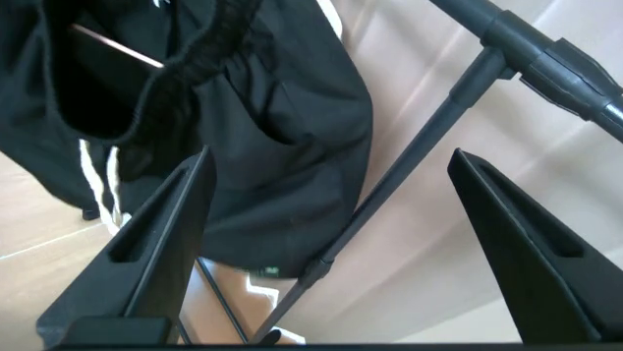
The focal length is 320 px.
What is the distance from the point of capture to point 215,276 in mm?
1216

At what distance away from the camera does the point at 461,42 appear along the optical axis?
0.468 metres

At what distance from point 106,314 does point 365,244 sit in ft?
2.245

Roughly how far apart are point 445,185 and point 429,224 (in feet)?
0.398

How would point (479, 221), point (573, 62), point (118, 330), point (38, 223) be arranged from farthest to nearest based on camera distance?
point (38, 223) → point (573, 62) → point (479, 221) → point (118, 330)

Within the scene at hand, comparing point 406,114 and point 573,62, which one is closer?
point 573,62

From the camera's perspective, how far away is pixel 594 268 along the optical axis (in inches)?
3.30

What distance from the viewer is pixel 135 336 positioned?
0.068 m

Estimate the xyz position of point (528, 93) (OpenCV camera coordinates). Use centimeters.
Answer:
(28.0, -10.5, 40.3)

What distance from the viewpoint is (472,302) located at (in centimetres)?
54.3

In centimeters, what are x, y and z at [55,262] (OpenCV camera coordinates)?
(-84.9, 28.7, 103.8)

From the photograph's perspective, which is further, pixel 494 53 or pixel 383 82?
pixel 383 82

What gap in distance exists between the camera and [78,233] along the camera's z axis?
3.695 feet

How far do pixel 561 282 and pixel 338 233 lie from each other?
34.5cm

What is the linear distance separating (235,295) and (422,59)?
41.42 inches

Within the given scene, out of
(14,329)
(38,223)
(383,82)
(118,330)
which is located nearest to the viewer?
(118,330)

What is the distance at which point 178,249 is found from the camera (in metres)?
0.105

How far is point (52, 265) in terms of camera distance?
1.029 metres

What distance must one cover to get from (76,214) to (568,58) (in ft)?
4.707

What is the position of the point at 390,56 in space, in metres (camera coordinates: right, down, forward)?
(0.135, -0.202, 0.533)

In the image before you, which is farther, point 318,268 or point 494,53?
point 318,268

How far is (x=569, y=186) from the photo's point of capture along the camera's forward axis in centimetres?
41.1
